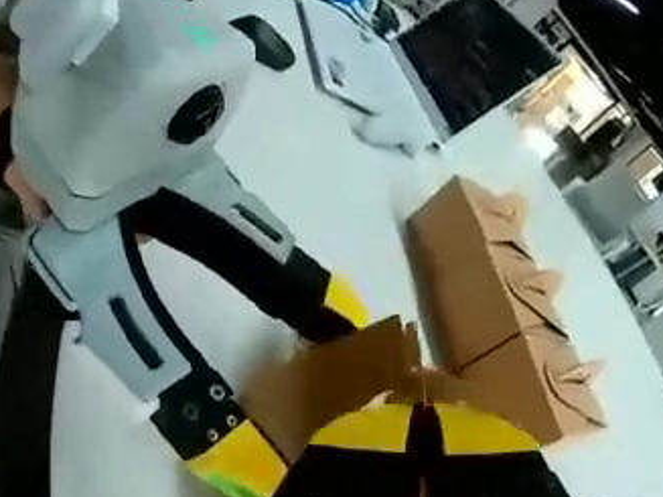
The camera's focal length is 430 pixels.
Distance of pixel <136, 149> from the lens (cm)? 11.4 cm.
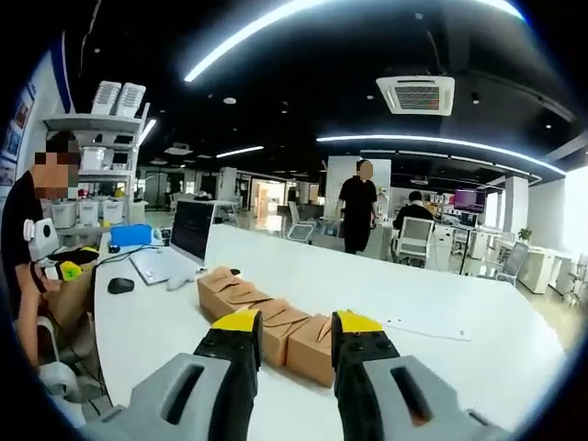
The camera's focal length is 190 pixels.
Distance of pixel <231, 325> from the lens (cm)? 8.3 cm.
